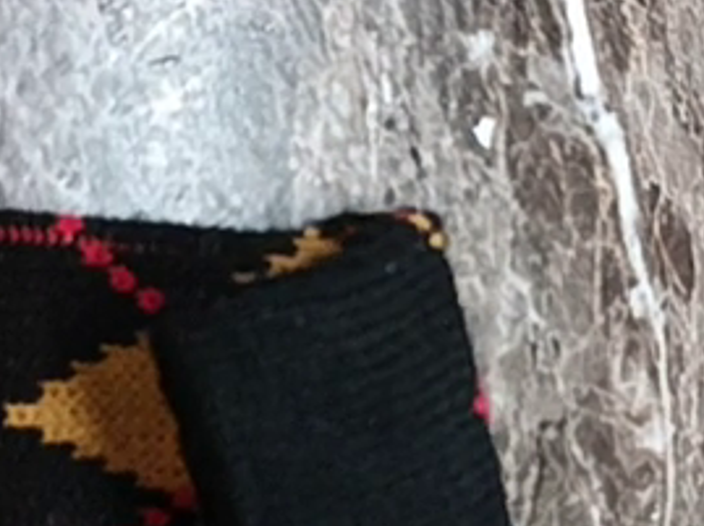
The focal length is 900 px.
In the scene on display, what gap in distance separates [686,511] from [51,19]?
4.65 inches

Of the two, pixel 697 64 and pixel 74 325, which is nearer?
pixel 74 325

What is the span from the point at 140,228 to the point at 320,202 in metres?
0.025

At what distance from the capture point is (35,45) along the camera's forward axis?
0.081m

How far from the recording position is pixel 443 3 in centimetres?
11.1

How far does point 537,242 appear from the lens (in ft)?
0.387

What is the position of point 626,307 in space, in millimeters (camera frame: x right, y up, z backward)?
(41, -6, -129)

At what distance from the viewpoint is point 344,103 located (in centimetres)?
10.1

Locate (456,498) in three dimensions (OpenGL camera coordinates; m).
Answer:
(0.010, -0.022, -0.084)

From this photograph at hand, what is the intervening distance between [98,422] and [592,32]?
0.093m

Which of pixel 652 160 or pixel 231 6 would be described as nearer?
pixel 231 6

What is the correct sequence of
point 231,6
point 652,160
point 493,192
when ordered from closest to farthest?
point 231,6 < point 493,192 < point 652,160

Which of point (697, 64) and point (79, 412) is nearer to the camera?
point (79, 412)

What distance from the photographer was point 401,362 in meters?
0.082

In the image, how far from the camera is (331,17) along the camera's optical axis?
3.97 inches

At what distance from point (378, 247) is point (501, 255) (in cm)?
3.6

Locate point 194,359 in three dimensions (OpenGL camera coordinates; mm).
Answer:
(-13, -8, -71)

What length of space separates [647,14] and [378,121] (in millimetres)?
61

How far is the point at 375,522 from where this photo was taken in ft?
0.258

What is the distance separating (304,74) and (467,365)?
0.037 metres

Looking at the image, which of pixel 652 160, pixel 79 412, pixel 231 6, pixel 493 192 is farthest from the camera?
pixel 652 160

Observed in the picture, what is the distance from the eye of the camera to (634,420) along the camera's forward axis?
0.128 metres

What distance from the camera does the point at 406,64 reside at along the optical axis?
10.7 cm
